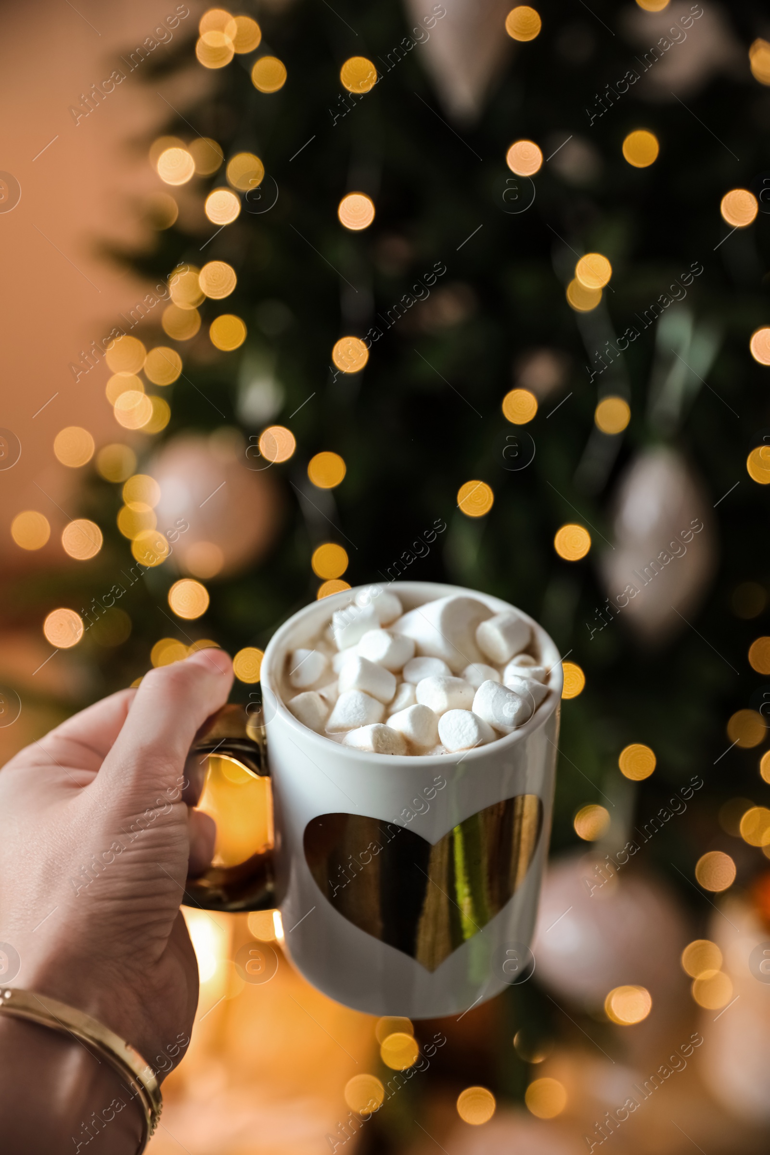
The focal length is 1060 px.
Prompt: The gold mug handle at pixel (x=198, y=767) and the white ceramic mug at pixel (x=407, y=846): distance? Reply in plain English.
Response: ~2.9 inches

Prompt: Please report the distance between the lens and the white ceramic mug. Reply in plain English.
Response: It's roughly 11.2 inches from the lens.

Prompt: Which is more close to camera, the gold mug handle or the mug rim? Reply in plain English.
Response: The mug rim, I think.

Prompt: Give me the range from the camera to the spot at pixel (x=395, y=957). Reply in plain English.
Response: That's 11.9 inches.

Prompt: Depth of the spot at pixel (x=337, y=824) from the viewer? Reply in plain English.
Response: It's about 11.3 inches away.

